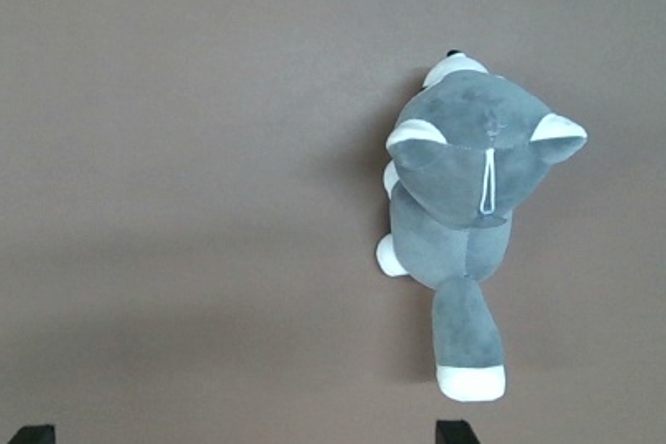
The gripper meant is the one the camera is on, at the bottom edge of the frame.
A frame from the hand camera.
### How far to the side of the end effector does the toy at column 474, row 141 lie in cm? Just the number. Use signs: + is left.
-14.2

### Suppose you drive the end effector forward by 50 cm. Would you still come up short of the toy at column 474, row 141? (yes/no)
no

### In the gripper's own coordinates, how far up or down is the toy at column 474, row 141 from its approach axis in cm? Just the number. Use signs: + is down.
-6.6

